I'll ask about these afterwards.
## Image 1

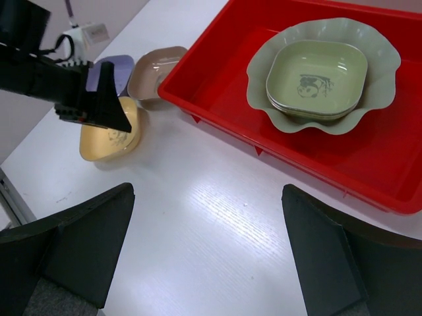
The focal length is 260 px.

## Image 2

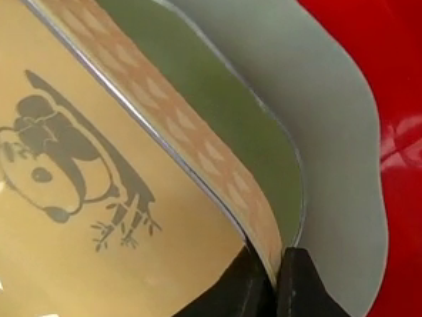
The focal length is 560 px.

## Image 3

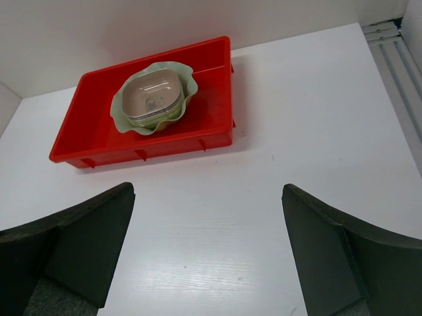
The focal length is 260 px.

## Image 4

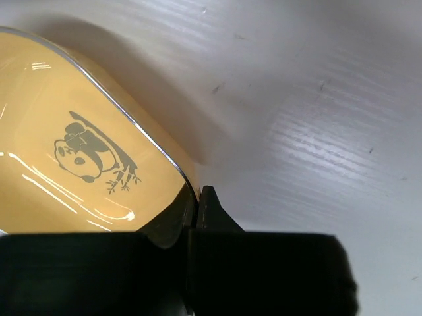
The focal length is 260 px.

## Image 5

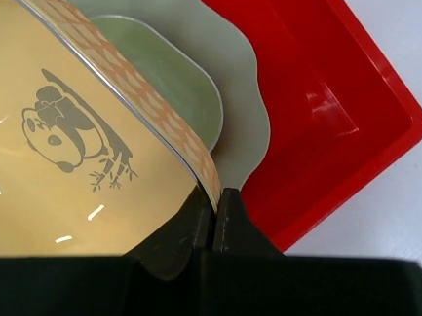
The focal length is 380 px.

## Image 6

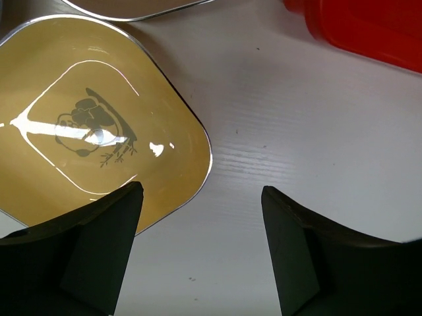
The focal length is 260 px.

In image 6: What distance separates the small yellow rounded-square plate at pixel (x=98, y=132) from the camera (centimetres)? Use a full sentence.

The picture puts the small yellow rounded-square plate at pixel (x=98, y=132) at a depth of 18.9 cm.

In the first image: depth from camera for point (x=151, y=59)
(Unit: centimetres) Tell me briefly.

From the lens, point (x=151, y=59) is about 61.1 cm away.

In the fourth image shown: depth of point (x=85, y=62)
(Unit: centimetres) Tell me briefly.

The distance between the lens and point (x=85, y=62) is 12.3 cm.

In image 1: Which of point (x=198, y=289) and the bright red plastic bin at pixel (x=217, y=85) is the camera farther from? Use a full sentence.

In terms of distance to the camera, between point (x=198, y=289) and the bright red plastic bin at pixel (x=217, y=85) the larger belongs to the bright red plastic bin at pixel (x=217, y=85).

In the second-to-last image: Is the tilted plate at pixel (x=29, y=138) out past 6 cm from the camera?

yes

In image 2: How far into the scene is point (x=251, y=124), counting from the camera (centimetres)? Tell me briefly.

The z-distance from the camera to point (x=251, y=124) is 23.1 cm.

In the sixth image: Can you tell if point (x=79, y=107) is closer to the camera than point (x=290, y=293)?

no

